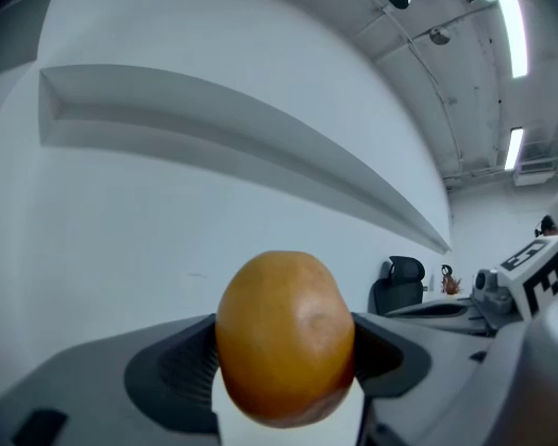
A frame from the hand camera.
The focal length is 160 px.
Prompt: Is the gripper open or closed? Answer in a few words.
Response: Closed around an object

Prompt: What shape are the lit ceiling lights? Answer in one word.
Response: Rectangular

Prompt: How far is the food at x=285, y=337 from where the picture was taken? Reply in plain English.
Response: 4.5 cm.

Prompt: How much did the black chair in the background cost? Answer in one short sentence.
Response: The photo doesn't show what the chair cost.

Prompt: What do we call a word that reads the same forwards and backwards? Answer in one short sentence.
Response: A word that reads the same in both directions is called a palindrome.

